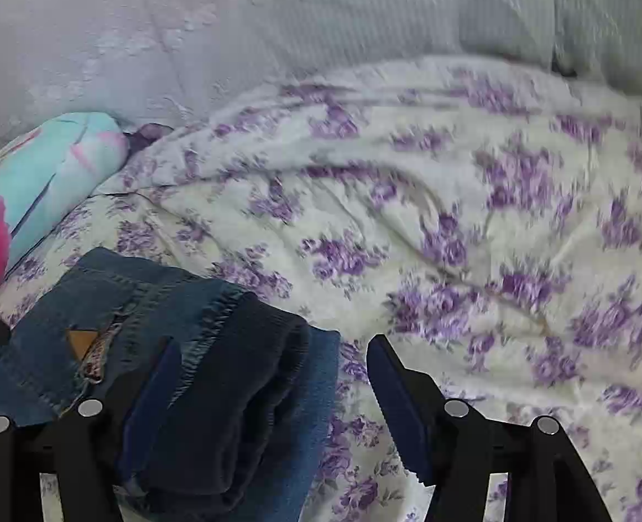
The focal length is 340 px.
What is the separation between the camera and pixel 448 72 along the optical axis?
0.822 ft

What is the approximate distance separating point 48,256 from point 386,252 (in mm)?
397

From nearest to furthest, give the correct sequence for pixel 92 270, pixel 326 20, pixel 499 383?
pixel 499 383 → pixel 92 270 → pixel 326 20

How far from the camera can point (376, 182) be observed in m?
0.255

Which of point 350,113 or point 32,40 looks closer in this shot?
point 350,113

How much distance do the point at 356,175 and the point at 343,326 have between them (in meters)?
0.115

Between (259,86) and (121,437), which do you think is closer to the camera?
(121,437)

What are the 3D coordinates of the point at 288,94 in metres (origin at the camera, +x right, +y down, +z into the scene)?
(-0.028, -0.161, 0.304)

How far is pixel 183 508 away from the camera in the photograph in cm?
11.5

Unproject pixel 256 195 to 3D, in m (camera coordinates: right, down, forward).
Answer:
(-0.057, -0.058, 0.295)

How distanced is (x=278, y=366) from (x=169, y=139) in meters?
0.350

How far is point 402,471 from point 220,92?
1.377 ft

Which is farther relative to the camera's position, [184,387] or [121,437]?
[184,387]

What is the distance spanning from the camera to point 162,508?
0.117 m

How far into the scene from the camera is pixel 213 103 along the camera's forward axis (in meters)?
0.385

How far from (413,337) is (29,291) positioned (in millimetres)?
404

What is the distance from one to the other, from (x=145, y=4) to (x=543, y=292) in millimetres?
528

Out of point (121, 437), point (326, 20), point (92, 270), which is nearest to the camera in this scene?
point (121, 437)

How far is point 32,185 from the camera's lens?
31.6 cm

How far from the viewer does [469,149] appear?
231mm

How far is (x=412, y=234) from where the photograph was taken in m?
0.251

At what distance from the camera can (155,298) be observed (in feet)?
0.613

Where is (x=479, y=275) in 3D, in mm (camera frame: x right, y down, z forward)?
(117, 11, 231)
